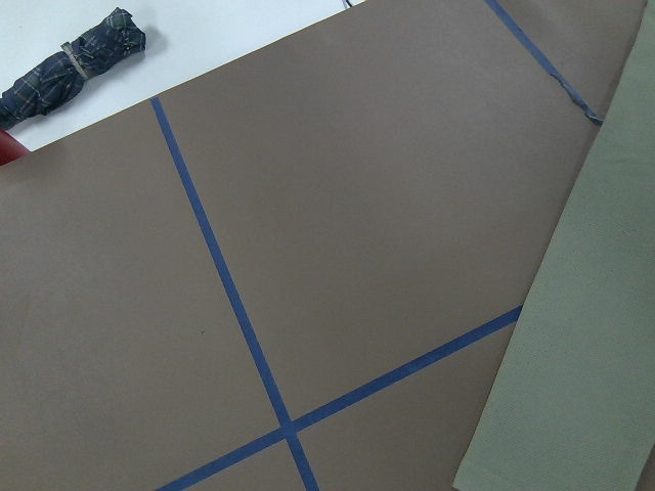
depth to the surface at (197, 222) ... 0.49 meters
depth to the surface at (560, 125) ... 0.48 meters
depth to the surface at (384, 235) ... 0.46 meters
